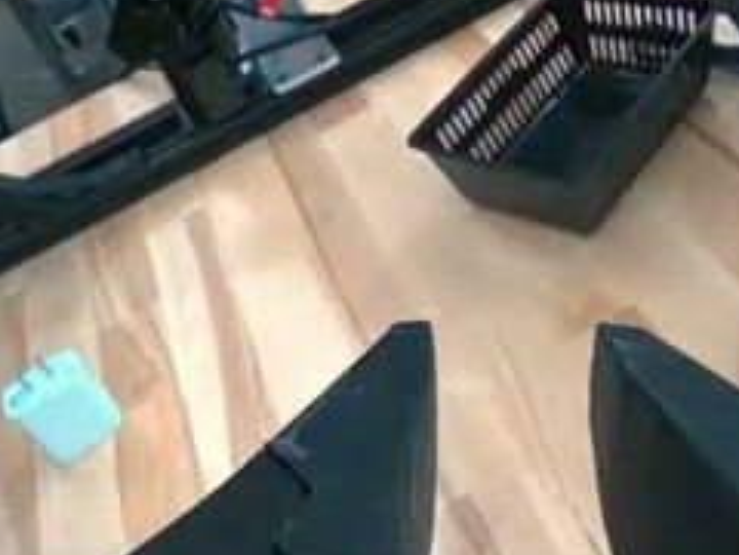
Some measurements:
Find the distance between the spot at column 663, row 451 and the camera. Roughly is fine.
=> About 8 centimeters from the camera.
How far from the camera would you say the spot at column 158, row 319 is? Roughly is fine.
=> It's about 60 centimeters away.
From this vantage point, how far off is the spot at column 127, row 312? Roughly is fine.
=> Roughly 61 centimeters.
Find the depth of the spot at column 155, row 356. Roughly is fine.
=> It's roughly 57 centimeters from the lens.
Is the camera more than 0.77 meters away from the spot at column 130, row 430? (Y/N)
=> N
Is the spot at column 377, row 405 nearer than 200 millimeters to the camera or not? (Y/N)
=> Y
